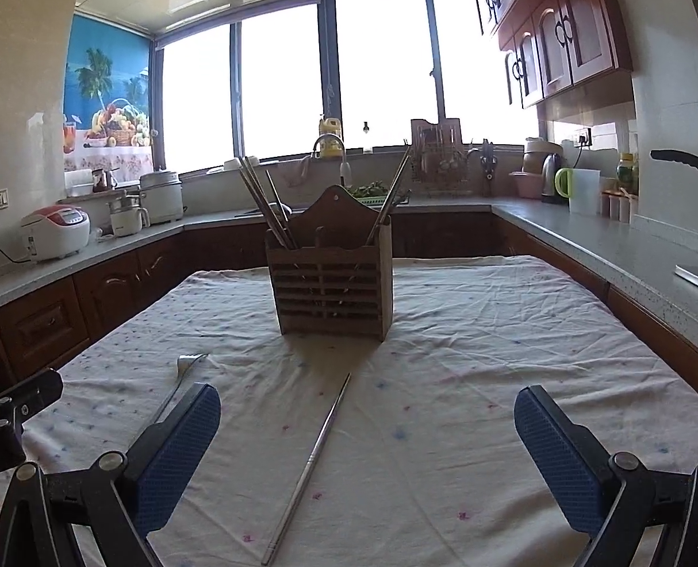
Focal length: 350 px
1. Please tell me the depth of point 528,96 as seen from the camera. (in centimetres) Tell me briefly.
In camera coordinates, point 528,96 has a depth of 136 centimetres.
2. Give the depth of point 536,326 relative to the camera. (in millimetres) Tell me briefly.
Along the camera's viewing axis, point 536,326 is 412 millimetres out.
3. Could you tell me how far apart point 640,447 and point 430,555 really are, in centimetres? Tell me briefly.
The estimated distance from point 430,555 to point 640,447 is 18 centimetres.
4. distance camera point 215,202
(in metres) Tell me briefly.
In camera coordinates, point 215,202 has a depth of 2.13 metres.
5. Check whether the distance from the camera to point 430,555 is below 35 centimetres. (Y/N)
Y
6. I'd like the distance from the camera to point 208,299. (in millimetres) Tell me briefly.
The distance between the lens and point 208,299 is 629 millimetres.
